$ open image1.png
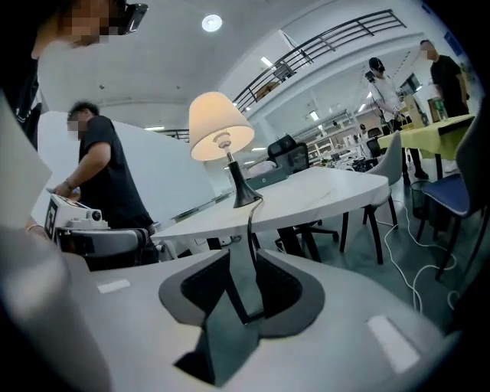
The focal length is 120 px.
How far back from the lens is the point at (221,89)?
Approximately 3.59 metres
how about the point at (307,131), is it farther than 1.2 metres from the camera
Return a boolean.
True
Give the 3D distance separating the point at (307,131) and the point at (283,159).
Approximately 2.55 metres
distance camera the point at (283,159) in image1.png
Approximately 1.35 metres
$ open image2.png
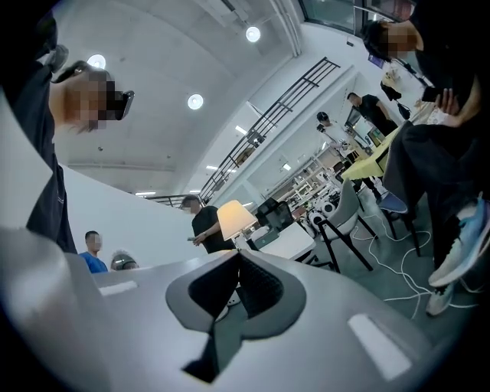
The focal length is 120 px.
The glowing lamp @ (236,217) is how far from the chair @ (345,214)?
Approximately 0.85 metres
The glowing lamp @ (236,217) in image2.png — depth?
Approximately 0.58 metres
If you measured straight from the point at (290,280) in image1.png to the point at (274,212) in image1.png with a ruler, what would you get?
Approximately 0.11 metres
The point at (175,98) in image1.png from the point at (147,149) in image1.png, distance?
Approximately 3.64 metres
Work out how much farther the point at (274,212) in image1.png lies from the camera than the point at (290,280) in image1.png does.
Approximately 0.10 metres
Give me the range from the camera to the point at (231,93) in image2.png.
Approximately 3.42 metres
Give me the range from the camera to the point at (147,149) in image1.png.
Approximately 1.66 metres
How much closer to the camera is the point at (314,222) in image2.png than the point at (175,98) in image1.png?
1.33 metres
